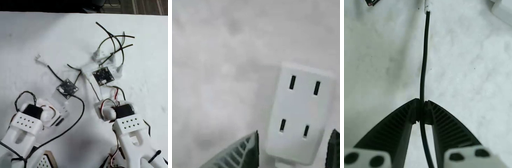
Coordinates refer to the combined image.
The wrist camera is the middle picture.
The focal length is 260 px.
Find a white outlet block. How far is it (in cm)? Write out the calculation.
Position in the image: (299, 110)
Edge pixels: (289, 161), (310, 67)
Size in the image = √((310 - 289)² + (161 - 67)²) = 96 px
Actual size ≈ 4.7 cm
Depth = focal length × actual size / size in the image = 260 × 4.7 / 96 = 12.7 cm
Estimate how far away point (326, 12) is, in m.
0.127
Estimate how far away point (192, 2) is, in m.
0.131
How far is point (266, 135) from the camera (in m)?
0.142
